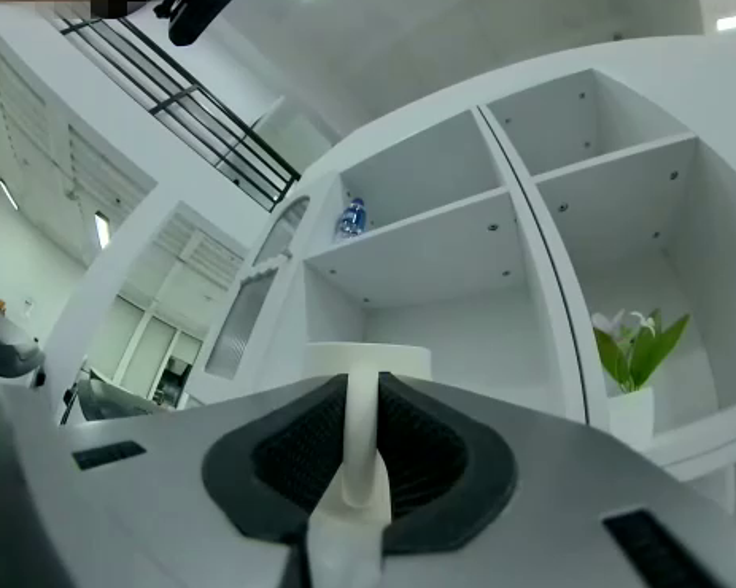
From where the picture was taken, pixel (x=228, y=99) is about 2.19 m away.
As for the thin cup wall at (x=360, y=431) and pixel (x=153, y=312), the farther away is pixel (x=153, y=312).
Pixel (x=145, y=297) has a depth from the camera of 3.97 m.
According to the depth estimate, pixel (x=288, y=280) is 0.45 m from the camera.
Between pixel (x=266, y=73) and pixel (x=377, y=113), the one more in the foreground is pixel (x=266, y=73).
